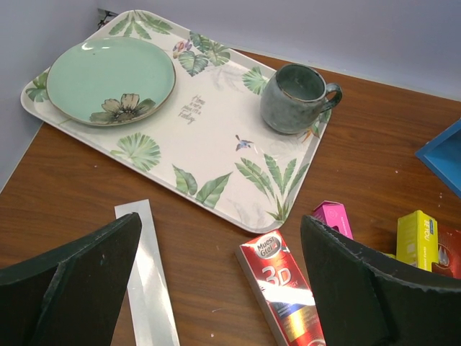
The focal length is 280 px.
(1) Would a small leftward shift of the gripper, as seen by the wrist camera, take it toward or away from the grey mug? Format: JSON
Solution: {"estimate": "away from"}
(2) From the camera's perspective, if the gripper moves sideways to knock the grey mug aside, is the gripper side farthest from the grey mug its right or left? Format: JSON
Solution: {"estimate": "left"}
(3) To hide the green plate at pixel column 112, row 81, which half of the photo should you cover, the right or left? Format: JSON
Solution: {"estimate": "left"}
(4) Swinging the camera left or right: which one points it more at the pink carton at pixel column 330, row 213? Format: JSON
Solution: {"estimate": "right"}
